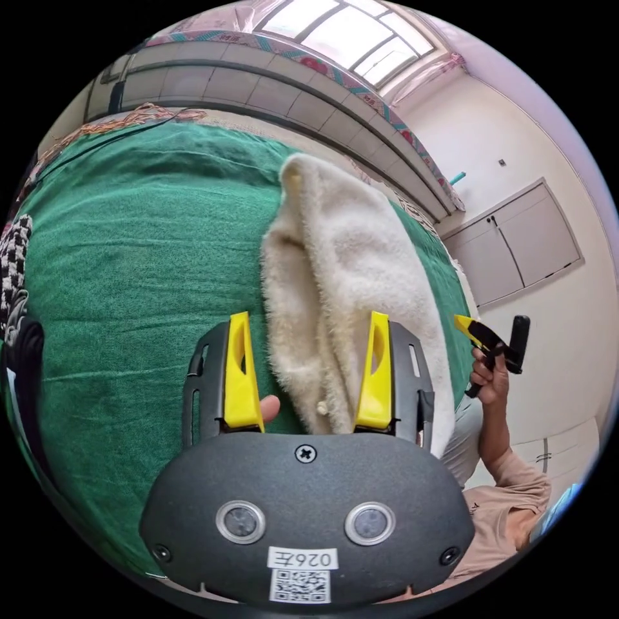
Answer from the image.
The camera is separated from the spot at pixel (305, 264) by 25 centimeters.
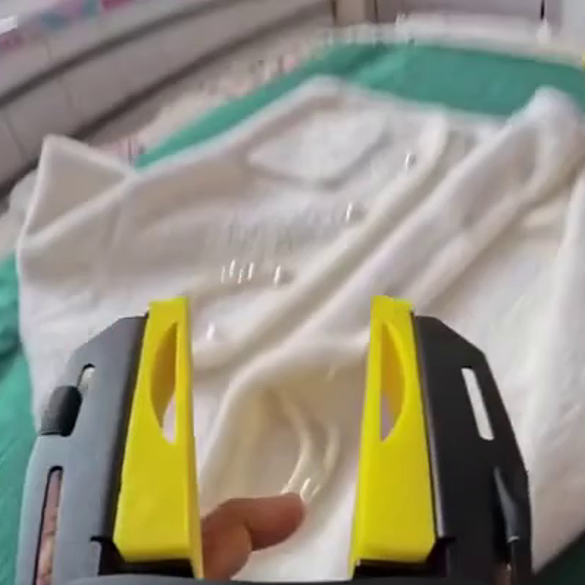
The camera is separated from the spot at pixel (15, 269) by 56 centimeters.
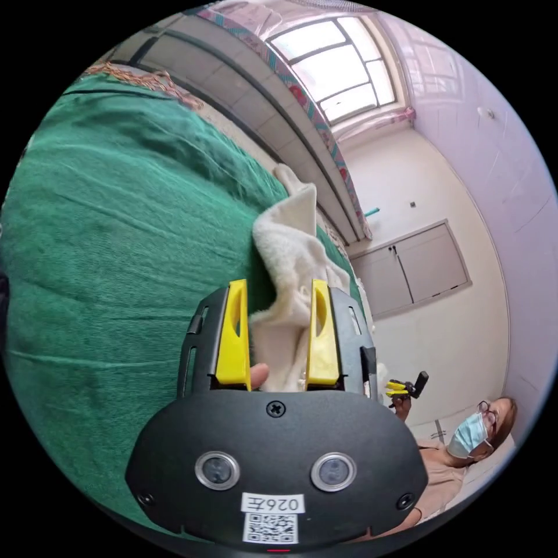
The camera is separated from the spot at pixel (190, 304) by 17 centimeters.
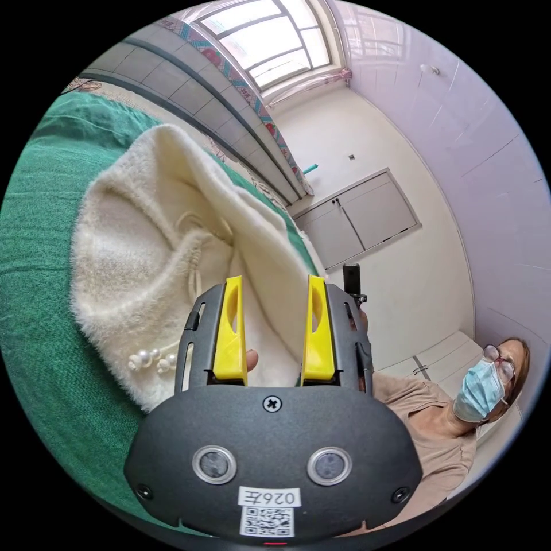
The camera is separated from the spot at pixel (383, 187) by 231 centimeters.
